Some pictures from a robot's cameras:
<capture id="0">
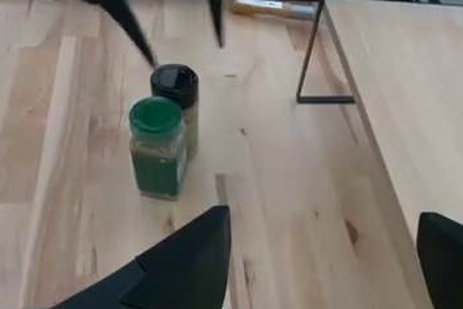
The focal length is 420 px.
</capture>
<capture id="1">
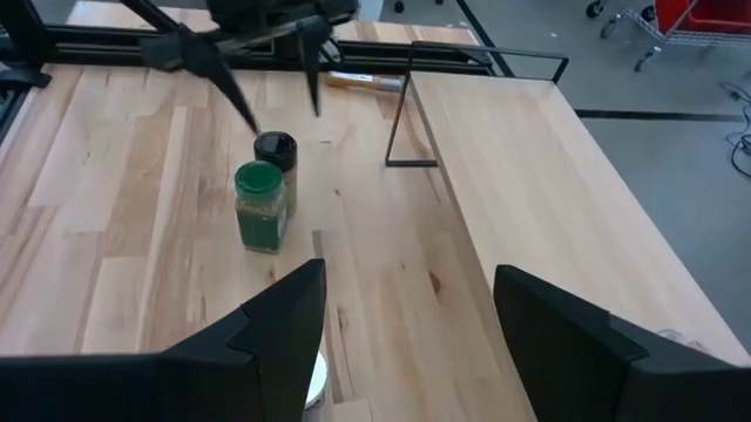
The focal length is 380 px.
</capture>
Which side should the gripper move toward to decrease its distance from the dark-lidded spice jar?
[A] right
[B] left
[B] left
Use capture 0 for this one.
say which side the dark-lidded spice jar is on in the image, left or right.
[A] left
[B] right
[A] left
